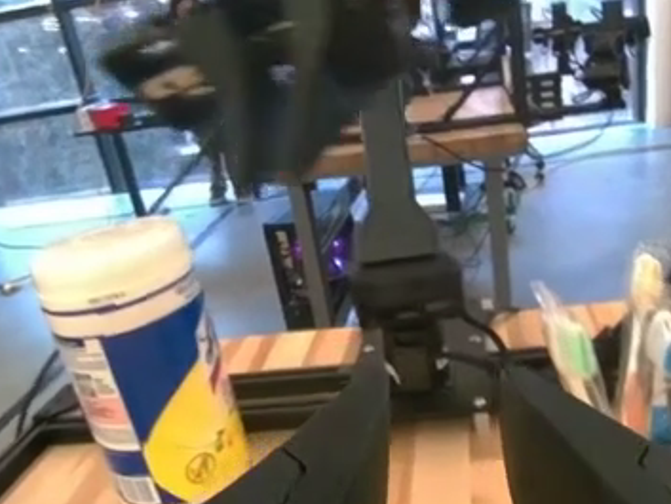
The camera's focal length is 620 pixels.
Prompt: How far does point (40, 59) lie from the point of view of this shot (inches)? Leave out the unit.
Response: 197.4

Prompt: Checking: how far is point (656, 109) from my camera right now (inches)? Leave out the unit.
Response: 165.3

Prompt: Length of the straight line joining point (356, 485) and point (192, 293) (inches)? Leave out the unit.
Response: 15.8

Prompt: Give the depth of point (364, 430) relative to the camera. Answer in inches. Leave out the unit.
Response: 3.0

